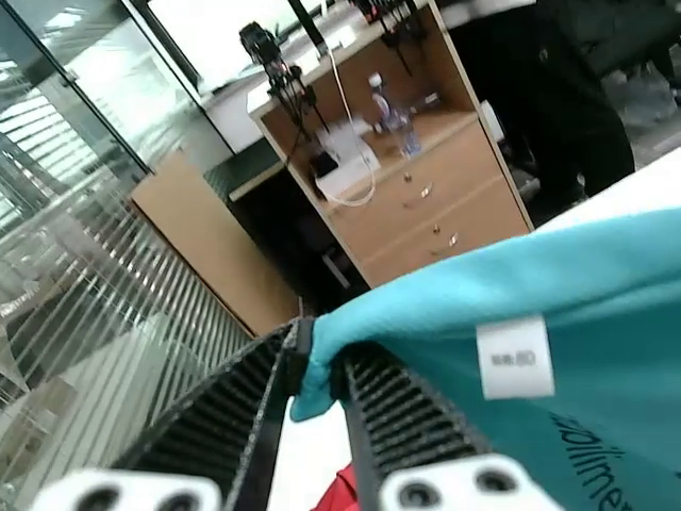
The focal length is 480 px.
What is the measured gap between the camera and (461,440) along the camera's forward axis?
8.3 cm

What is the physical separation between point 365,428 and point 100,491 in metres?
0.044

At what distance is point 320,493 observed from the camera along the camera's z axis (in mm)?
501

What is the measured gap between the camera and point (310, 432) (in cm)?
57.6

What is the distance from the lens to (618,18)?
5.049ft

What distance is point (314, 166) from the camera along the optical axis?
157.9 cm

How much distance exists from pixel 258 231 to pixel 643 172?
150.2 cm

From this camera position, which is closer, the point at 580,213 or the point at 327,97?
the point at 580,213

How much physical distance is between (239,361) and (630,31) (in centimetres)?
184.0

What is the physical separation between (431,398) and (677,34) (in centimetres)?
189.6

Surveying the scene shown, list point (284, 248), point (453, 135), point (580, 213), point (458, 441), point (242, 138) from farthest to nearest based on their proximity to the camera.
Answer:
point (242, 138) > point (284, 248) > point (453, 135) > point (580, 213) > point (458, 441)

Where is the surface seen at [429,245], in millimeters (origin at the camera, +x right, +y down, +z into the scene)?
(293, -27, 1588)

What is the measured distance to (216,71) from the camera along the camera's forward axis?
277.5 cm

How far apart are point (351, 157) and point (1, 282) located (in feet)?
3.556

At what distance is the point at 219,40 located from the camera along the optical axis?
270.8 centimetres

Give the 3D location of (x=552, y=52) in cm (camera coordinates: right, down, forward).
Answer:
(60.3, -57.1, 137.3)

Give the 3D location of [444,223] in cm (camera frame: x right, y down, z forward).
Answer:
(33.7, -9.9, 156.2)

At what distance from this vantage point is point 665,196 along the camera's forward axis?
532 mm

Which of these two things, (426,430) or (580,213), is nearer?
(426,430)

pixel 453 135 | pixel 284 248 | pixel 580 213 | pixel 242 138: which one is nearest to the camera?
pixel 580 213

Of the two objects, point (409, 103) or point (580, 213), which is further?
point (409, 103)

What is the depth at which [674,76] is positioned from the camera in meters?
1.805

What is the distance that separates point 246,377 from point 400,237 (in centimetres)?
147.8
